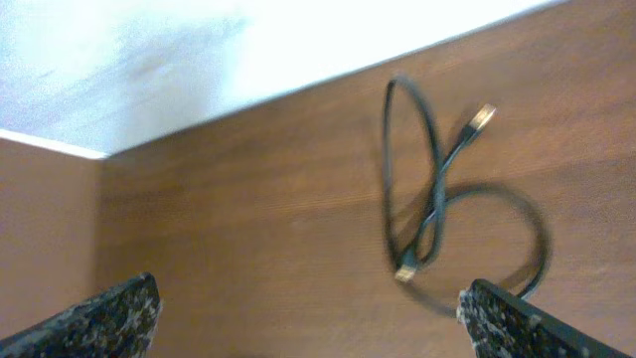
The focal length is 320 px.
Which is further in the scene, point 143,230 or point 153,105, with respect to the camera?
point 143,230

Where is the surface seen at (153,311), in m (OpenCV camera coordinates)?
(-0.047, 0.038, 0.092)

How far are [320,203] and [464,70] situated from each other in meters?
0.20

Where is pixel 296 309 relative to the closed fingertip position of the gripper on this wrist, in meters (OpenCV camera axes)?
(-0.023, 0.105, 0.249)

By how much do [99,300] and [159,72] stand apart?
328mm

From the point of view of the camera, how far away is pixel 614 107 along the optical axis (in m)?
0.26

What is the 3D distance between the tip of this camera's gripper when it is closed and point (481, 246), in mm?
236

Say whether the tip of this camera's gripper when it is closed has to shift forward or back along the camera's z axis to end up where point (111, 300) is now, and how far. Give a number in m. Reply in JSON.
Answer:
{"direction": "back", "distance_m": 0.022}

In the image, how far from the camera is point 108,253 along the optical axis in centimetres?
49.8

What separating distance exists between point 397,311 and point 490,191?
0.14 meters

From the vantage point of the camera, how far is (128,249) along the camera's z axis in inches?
18.93

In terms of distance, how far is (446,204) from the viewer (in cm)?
30.0

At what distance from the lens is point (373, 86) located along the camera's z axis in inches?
14.11

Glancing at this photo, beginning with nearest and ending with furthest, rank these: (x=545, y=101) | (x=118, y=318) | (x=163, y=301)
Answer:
1. (x=118, y=318)
2. (x=545, y=101)
3. (x=163, y=301)

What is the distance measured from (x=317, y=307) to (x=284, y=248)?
0.242ft

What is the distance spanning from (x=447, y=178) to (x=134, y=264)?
441 mm

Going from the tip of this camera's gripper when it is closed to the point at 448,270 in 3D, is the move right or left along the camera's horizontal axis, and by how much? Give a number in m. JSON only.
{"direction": "right", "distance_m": 0.118}

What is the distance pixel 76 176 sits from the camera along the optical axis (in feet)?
1.68

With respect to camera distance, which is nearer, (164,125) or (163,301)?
(163,301)

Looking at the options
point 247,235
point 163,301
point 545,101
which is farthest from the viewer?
point 163,301

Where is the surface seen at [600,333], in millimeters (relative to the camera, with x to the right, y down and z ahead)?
(208, 114, 236)

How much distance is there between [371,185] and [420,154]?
0.192 ft

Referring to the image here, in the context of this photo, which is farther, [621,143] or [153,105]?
[153,105]

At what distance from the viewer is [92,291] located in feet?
1.62

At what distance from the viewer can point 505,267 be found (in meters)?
0.27

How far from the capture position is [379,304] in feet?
1.01

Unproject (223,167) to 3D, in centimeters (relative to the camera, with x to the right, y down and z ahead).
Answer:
(-12.8, -1.6, 43.1)
